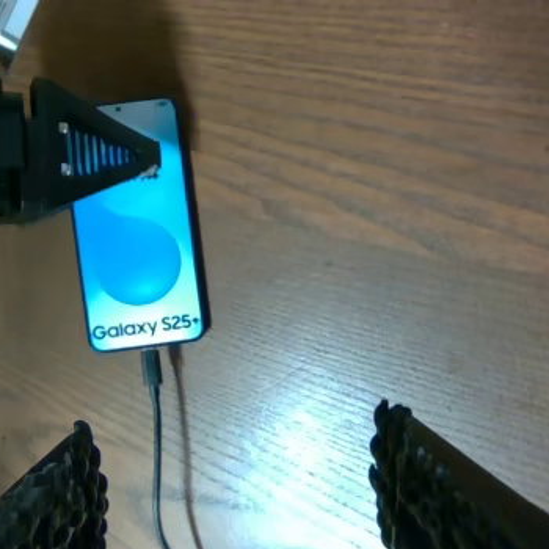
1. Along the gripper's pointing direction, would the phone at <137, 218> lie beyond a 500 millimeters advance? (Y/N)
N
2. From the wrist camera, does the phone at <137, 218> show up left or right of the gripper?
Compared with the jaws, the phone at <137, 218> is off to the left.
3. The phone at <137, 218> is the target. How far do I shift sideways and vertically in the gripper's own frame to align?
The alignment correction needed for the phone at <137, 218> in the end effector's frame is 54 millimeters to the left and 26 millimeters down.
